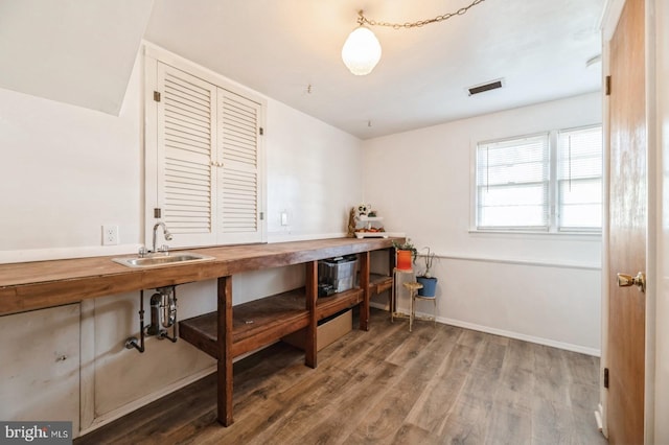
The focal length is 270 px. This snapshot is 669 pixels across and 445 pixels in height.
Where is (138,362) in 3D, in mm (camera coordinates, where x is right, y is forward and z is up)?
(-1299, 1802, -931)

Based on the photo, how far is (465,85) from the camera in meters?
2.44

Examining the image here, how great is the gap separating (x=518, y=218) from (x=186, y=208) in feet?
10.8

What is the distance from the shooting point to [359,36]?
1546 mm

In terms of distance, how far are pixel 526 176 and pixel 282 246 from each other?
8.82 feet

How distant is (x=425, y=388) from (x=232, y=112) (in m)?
2.71

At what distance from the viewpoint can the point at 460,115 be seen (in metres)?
3.14

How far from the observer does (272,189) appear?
2.75 metres

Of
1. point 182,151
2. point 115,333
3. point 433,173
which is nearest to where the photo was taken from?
point 115,333

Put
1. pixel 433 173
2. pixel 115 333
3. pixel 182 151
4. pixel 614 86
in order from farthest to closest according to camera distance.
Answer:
pixel 433 173
pixel 182 151
pixel 115 333
pixel 614 86

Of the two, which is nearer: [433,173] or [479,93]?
[479,93]

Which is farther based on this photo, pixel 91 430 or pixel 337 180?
pixel 337 180

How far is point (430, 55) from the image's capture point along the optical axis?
2010 mm

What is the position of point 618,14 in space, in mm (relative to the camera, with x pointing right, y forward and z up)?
(1375, 1317, 1010)

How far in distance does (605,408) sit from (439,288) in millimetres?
1836

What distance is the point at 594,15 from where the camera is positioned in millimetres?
1603

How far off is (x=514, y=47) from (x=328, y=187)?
2.20 meters

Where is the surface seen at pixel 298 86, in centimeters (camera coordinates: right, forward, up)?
(-33, 248, 125)

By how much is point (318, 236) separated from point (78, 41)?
8.09 ft

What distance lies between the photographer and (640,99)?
1043 mm

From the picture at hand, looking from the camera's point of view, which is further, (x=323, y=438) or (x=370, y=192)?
(x=370, y=192)

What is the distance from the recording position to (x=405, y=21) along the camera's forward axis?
166 centimetres

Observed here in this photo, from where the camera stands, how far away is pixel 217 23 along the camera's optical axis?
66.0 inches
